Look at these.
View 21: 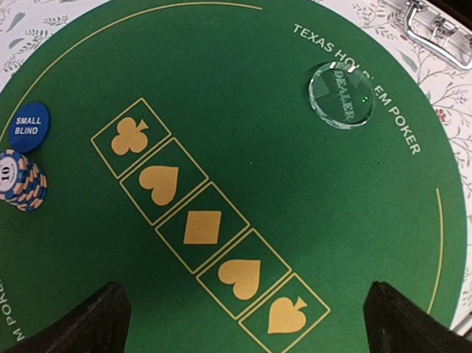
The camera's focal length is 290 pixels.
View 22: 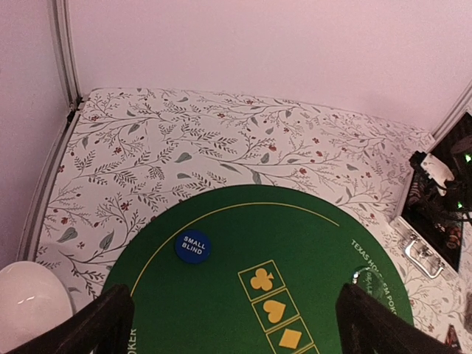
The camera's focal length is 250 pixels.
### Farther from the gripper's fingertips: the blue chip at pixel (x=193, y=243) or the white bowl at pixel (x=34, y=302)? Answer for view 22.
white bowl

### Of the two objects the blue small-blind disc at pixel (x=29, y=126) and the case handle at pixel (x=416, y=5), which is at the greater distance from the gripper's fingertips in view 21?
case handle

